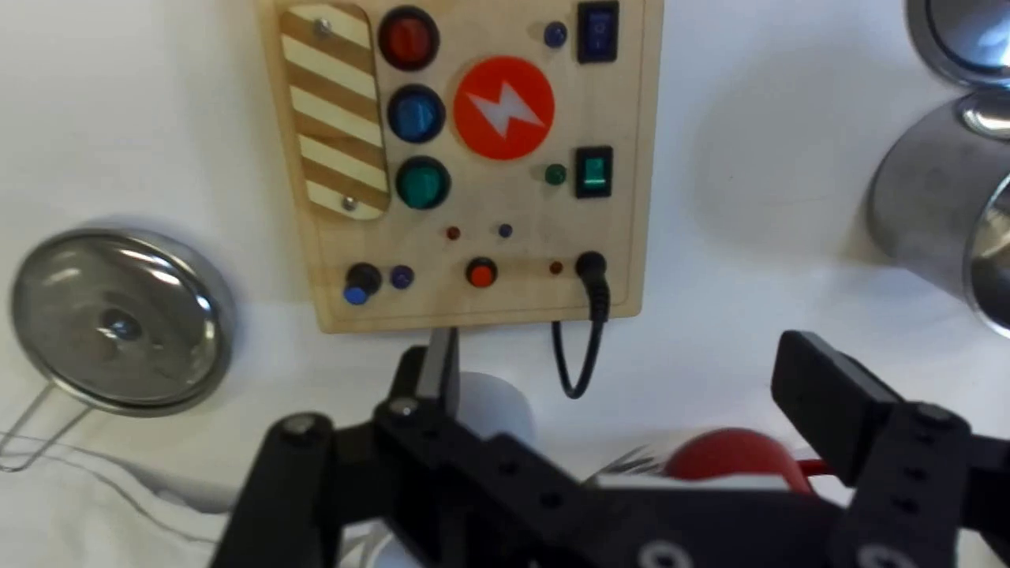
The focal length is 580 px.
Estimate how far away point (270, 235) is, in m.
0.274
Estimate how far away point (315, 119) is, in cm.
21.9
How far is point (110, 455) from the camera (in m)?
0.323
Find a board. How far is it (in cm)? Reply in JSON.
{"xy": [505, 300], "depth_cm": 26.1}
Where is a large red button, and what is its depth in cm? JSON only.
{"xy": [409, 40], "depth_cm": 21.0}
